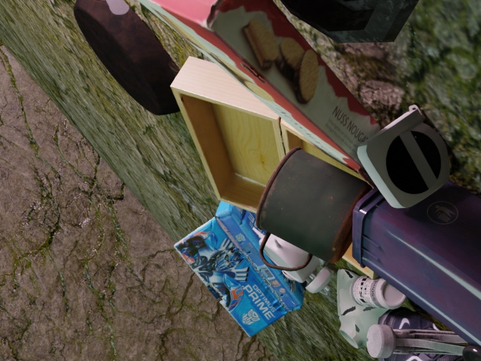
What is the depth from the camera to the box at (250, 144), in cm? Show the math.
Edges: (200, 58), (349, 173)
Real size parallel to the image plane ≈ 21.8 cm
Apparent size = √((349 − 200)² + (173 − 58)²) = 188 px
Focal length ≈ 610 px
Distance = focal length × real size / apparent size = 610 × 21.8 / 188 = 70.7 cm
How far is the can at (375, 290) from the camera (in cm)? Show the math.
Edges: (350, 289), (406, 297)
Real size parallel to the image plane ≈ 7.4 cm
Apparent size = √((406 − 350)² + (297 − 289)²) = 57 px
Distance = focal length × real size / apparent size = 610 × 7.4 / 57 = 79.2 cm
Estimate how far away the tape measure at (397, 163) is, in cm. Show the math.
Edges: (382, 128), (432, 194)
Real size parallel to the image plane ≈ 6.4 cm
Apparent size = √((432 − 382)² + (194 − 128)²) = 83 px
Distance = focal length × real size / apparent size = 610 × 6.4 / 83 = 47.0 cm
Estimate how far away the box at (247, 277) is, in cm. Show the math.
Edges: (217, 206), (301, 307)
Real size parallel to the image plane ≈ 22.2 cm
Apparent size = √((301 − 217)² + (307 − 206)²) = 131 px
Distance = focal length × real size / apparent size = 610 × 22.2 / 131 = 103.4 cm
